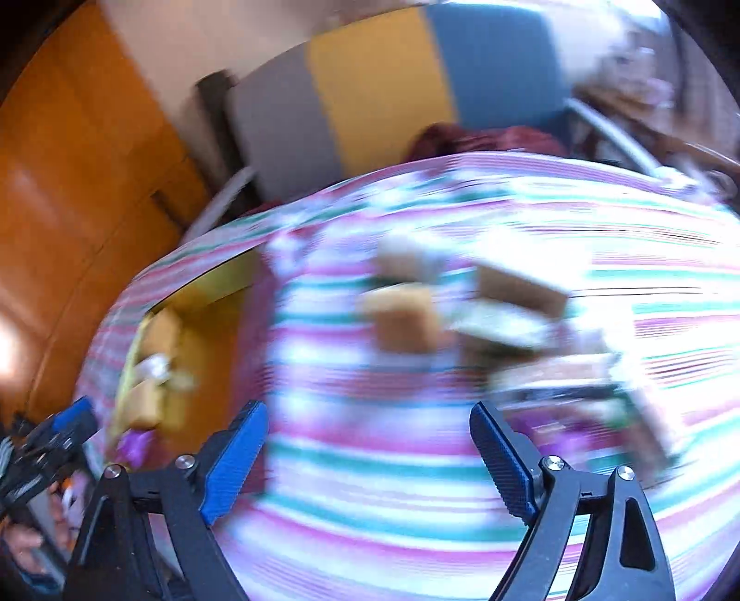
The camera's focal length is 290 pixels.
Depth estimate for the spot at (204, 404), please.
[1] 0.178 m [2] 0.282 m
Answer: [2]
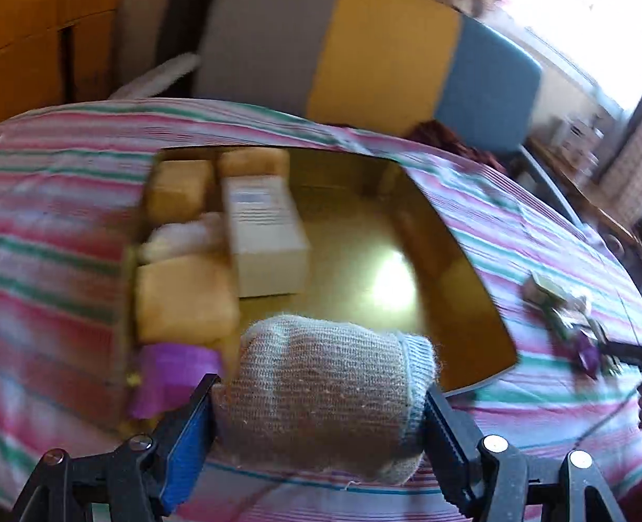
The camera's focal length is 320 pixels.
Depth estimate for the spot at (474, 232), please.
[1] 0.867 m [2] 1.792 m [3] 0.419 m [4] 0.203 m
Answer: [3]
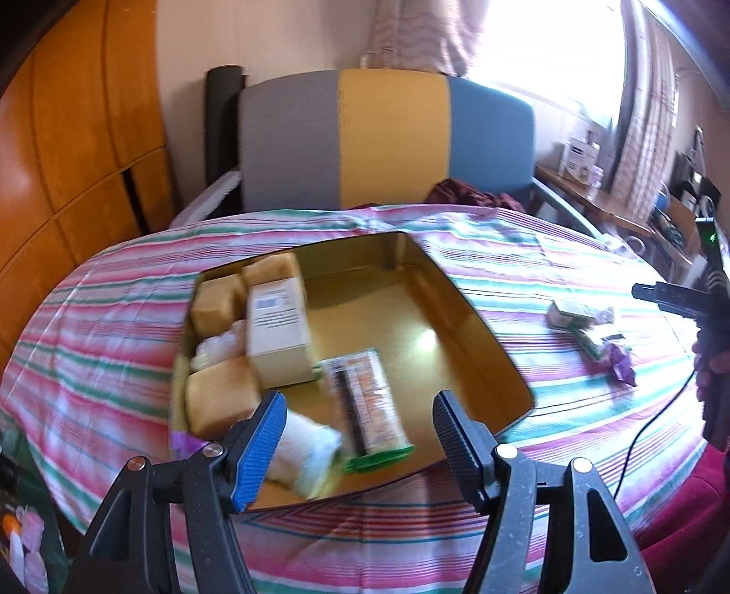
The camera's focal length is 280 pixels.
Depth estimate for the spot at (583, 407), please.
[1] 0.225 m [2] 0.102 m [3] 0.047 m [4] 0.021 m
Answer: [1]
